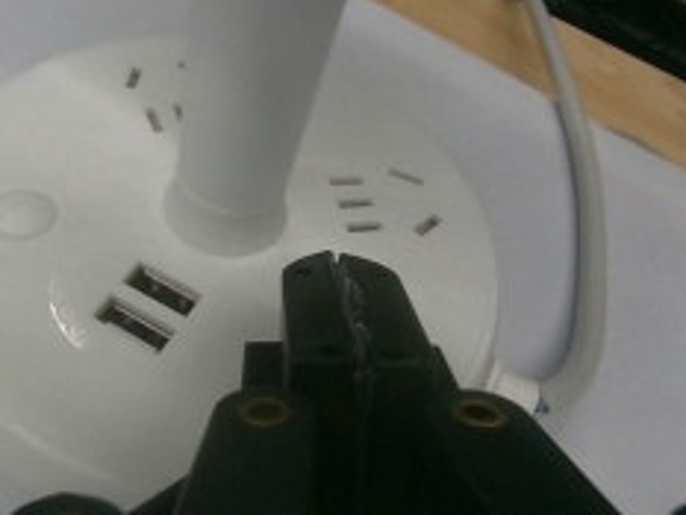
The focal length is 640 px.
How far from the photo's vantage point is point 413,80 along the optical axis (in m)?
0.22

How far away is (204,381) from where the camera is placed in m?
0.10

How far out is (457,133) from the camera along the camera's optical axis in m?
0.21

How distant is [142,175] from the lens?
0.410ft

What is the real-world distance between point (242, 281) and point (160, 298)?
0.01m

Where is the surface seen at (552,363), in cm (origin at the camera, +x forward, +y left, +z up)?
(16.5, -5.1, -2.7)

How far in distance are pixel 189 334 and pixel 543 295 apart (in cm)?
10.8

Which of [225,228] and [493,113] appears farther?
[493,113]

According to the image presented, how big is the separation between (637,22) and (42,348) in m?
2.09

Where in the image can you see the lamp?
(251, 72)

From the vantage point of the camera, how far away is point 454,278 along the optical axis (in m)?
0.13

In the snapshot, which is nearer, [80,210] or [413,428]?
[413,428]

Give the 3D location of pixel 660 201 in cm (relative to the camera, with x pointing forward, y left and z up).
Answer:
(21.9, -10.2, 1.8)

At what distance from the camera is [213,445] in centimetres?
6.4

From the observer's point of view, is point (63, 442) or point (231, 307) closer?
point (63, 442)

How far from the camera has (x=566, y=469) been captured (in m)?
0.06

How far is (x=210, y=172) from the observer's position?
4.23 inches
